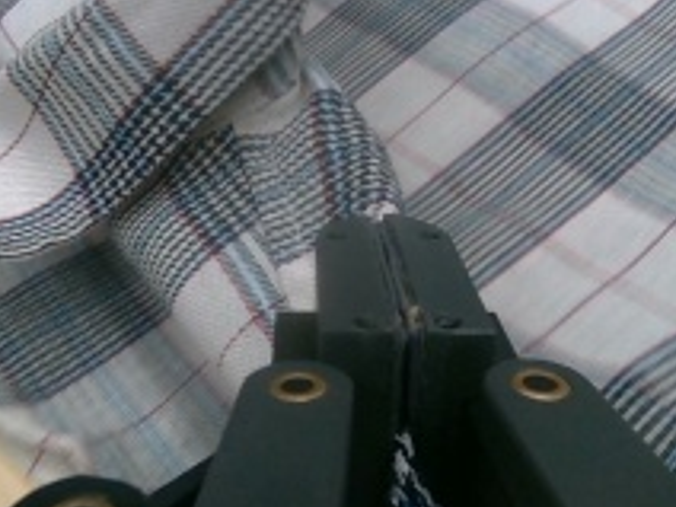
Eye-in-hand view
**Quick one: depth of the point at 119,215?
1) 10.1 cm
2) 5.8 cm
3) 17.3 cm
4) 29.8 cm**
3

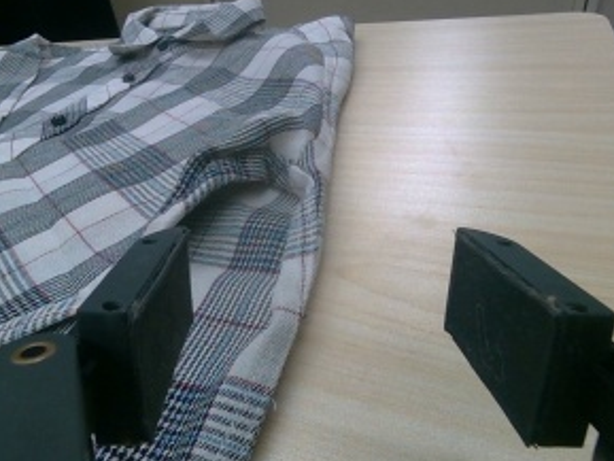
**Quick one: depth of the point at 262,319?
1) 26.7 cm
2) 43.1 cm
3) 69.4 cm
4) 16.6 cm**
4

